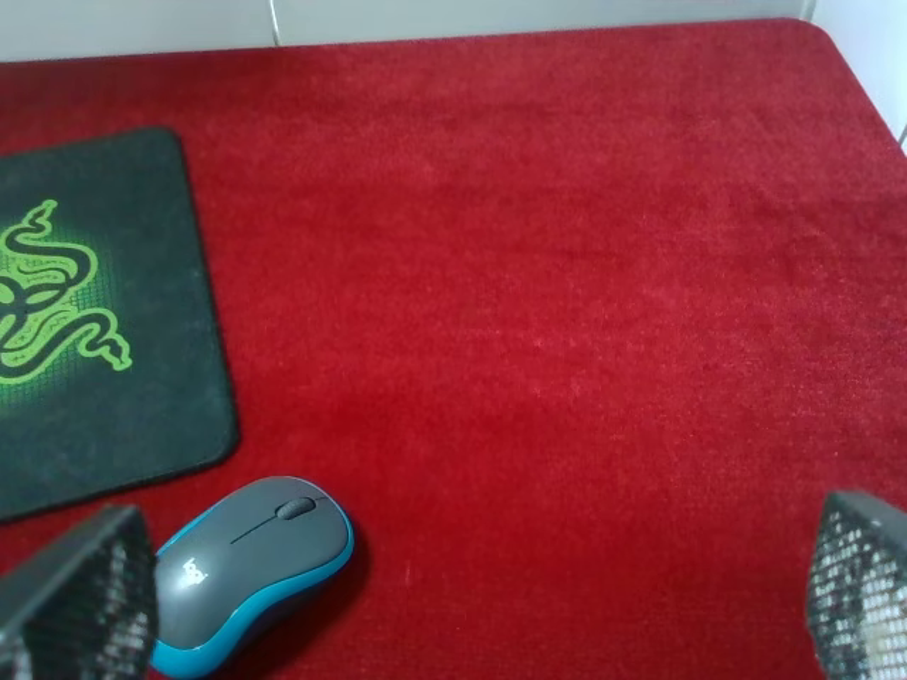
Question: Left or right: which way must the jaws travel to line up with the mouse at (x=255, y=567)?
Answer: Relative to the end effector, the mouse at (x=255, y=567) falls on the left.

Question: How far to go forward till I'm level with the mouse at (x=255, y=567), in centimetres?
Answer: The approach depth from the fingertips to the mouse at (x=255, y=567) is about 18.8 cm.

